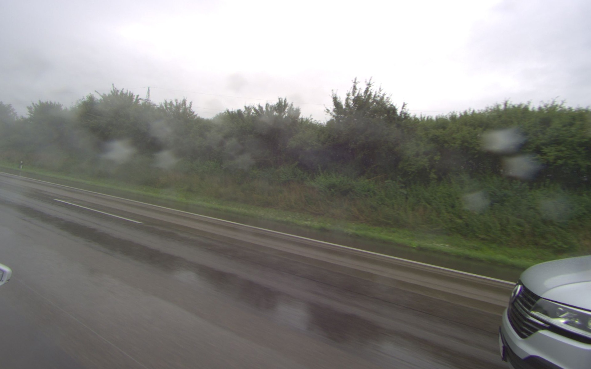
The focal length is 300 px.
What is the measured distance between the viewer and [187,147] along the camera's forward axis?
2981 centimetres

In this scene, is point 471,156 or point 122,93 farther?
point 122,93

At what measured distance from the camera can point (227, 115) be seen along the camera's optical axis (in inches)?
1192

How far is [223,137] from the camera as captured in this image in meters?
27.1

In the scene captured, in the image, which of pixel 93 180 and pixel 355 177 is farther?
pixel 93 180

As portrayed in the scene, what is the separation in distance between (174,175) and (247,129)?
25.3ft

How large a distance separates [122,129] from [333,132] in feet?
90.7

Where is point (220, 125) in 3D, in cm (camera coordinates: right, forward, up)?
(-714, 2850, 606)

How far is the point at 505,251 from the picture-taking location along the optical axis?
12865 mm

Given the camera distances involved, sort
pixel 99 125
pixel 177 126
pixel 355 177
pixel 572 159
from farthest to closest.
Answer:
pixel 99 125 → pixel 177 126 → pixel 355 177 → pixel 572 159

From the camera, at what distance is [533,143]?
15.6 m

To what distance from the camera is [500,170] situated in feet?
62.9

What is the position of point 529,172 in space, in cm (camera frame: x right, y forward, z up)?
(1258, 1643, 105)

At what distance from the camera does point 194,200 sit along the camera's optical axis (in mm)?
19899

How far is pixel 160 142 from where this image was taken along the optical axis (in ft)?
112

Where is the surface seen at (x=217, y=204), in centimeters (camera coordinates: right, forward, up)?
(-497, 1907, -70)

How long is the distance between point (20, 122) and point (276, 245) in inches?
2670

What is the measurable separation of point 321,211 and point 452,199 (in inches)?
281

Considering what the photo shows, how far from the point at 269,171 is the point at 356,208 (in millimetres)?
8002

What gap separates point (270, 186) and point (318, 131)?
559 centimetres

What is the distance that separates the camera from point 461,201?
15.6m

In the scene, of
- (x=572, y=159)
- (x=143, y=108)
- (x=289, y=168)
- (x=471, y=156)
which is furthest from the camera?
(x=143, y=108)

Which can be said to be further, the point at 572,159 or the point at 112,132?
the point at 112,132
